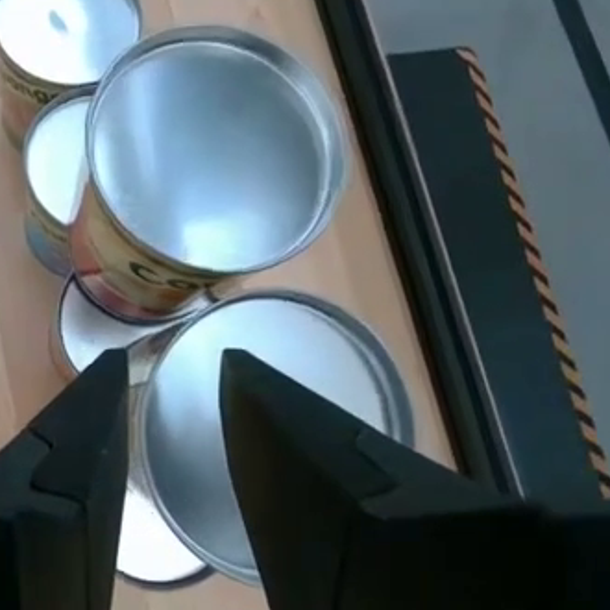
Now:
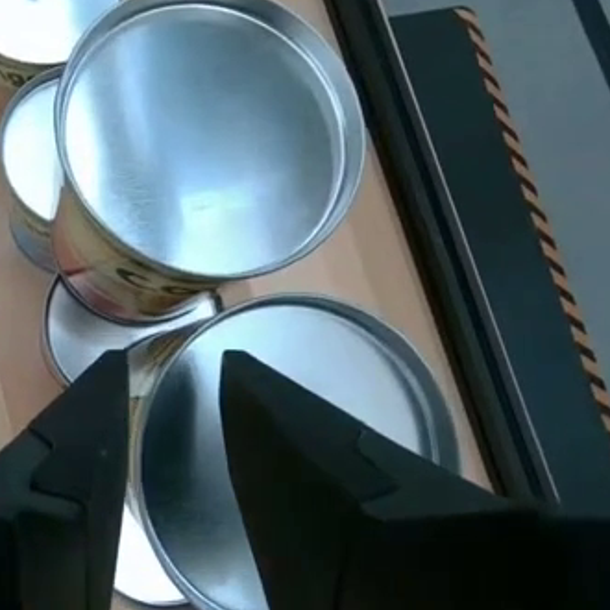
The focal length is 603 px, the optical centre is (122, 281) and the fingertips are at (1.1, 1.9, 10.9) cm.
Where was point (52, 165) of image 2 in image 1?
[76, 170]
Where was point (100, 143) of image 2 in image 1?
[115, 157]
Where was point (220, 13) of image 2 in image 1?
[229, 51]
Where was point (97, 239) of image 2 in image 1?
[114, 235]
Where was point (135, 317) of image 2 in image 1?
[141, 315]
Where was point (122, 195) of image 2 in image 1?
[138, 201]
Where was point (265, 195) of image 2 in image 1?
[262, 206]
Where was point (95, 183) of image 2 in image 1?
[114, 188]
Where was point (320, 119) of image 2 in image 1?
[310, 141]
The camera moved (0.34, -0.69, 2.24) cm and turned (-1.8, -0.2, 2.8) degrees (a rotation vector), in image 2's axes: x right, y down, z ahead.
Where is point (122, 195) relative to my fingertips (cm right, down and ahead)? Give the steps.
Match in image 1: (138, 201)
Lens distortion: small, but the point shifts too little to triangulate reliably
Depth by eye ≈ 12.0 cm
Right of the camera = (x − centre x) × depth ÷ focal length = (122 − 122) × 12.0 ÷ 603 = 0.0 cm
Down from the camera = (y − centre y) × depth ÷ focal length = (195 − 281) × 12.0 ÷ 603 = -1.7 cm
Offset = (right, down, depth) − fingertips = (0.0, -1.7, 12.0) − (1.1, 1.9, 10.9) = (-1.1, -3.6, 1.1) cm
Between the fingers? no
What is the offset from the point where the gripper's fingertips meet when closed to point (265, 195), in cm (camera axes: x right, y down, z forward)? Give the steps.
Match in image 1: (262, 206)
Lens distortion: small
With the camera's turn undone = (262, 206) rotated by (1.8, 0.2, -2.8) degrees = (261, 180)
Disparity in y = 180 − 195 = -15 px
Pixels from centre = 180 − 281 = -101 px
Depth = (focal length × move down − pixels from centre × move ahead) ÷ disparity = (603 × (-0.69) − (-101) × 2.24) ÷ (-15) = (-416.07 − (-226.24)) ÷ (-15) = -189.83 ÷ (-15) = 12.7 cm
Right of the camera = (x − centre x) × depth ÷ focal length = (265 − 122) × 12.7 ÷ 603 = 3.0 cm
Down from the camera = (y − centre y) × depth ÷ focal length = (195 − 281) × 12.7 ÷ 603 = -1.8 cm
Offset = (right, down, depth) − fingertips = (3.0, -1.8, 12.7) − (1.1, 1.9, 10.9) = (1.9, -3.7, 1.8) cm
Between the fingers? no
